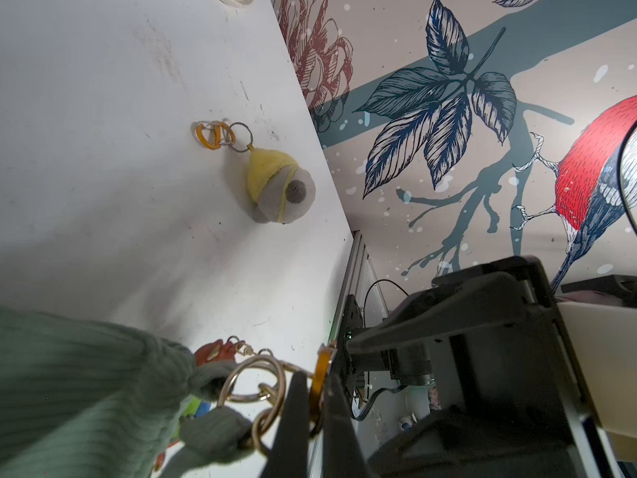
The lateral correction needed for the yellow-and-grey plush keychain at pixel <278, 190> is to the left.
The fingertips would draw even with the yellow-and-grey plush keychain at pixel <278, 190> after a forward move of 0.194 m.
